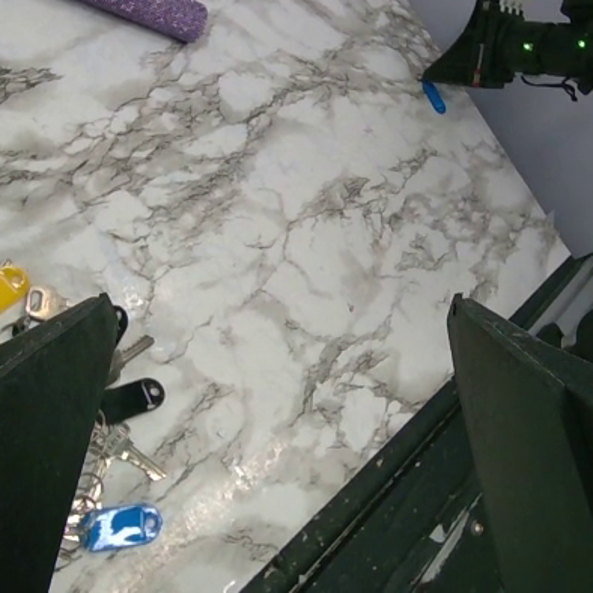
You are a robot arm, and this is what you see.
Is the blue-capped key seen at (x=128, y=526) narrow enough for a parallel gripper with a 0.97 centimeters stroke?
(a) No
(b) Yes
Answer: (a)
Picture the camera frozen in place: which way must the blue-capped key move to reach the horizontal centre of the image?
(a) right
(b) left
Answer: (a)
